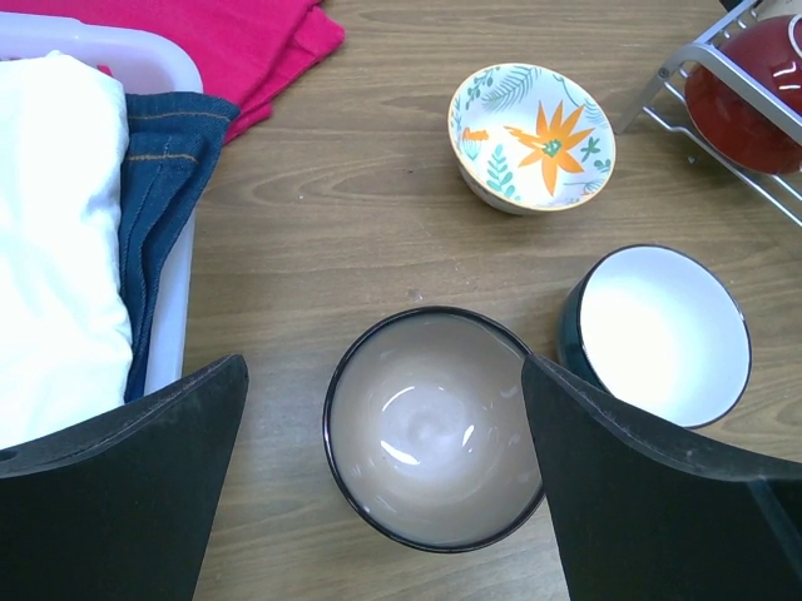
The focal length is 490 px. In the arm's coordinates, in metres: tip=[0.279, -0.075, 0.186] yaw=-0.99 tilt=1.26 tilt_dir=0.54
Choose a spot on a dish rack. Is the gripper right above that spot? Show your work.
Dish rack: at (781, 187)
Where the gripper would land: (357, 432)
Offset right in the picture ≈ 0.361 m
Offset up in the picture ≈ 0.215 m
Picture right, in the arm's axes = (cos(yaw), sin(yaw)) = (cos(-0.99), sin(-0.99)) = (0.549, -0.836)
Picture up, in the arm's axes = (-sin(yaw), cos(yaw)) = (0.836, 0.549)
Move = offset right × picture right + offset up × picture up = 0.361 × (0.549, -0.836) + 0.215 × (0.836, 0.549) = (0.378, -0.184) m
Goal = tip + move = (0.279, -0.075) + (0.378, -0.184) = (0.657, -0.259) m
Distance to move = √(0.378² + (-0.184)²) = 0.420 m
Lined up (within 0.02 m)? 0.420 ≥ 0.02, so no
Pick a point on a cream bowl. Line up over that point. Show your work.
Cream bowl: at (430, 450)
Where the gripper would land: (357, 432)
Offset right in the picture ≈ 0.046 m
Offset up in the picture ≈ -0.009 m
Picture right, in the arm's axes = (cos(yaw), sin(yaw)) = (cos(-0.99), sin(-0.99)) = (0.549, -0.836)
Picture up, in the arm's axes = (-sin(yaw), cos(yaw)) = (0.836, 0.549)
Move = offset right × picture right + offset up × picture up = 0.046 × (0.549, -0.836) + (-0.009) × (0.836, 0.549) = (0.018, -0.043) m
Goal = tip + move = (0.279, -0.075) + (0.018, -0.043) = (0.297, -0.118) m
Distance to move = √(0.018² + (-0.043)²) = 0.047 m
Lined up before moving (within 0.02 m)? 0.047 ≥ 0.02, so no
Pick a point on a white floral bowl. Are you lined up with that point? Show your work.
White floral bowl: at (533, 140)
Where the gripper would land: (357, 432)
Offset right in the picture ≈ 0.128 m
Offset up in the picture ≈ 0.223 m
Picture right, in the arm's axes = (cos(yaw), sin(yaw)) = (cos(-0.99), sin(-0.99)) = (0.549, -0.836)
Picture up, in the arm's axes = (-sin(yaw), cos(yaw)) = (0.836, 0.549)
Move = offset right × picture right + offset up × picture up = 0.128 × (0.549, -0.836) + 0.223 × (0.836, 0.549) = (0.257, 0.015) m
Goal = tip + move = (0.279, -0.075) + (0.257, 0.015) = (0.536, -0.060) m
Distance to move = √(0.257² + 0.015²) = 0.257 m
Lined up (within 0.02 m)? 0.257 ≥ 0.02, so no
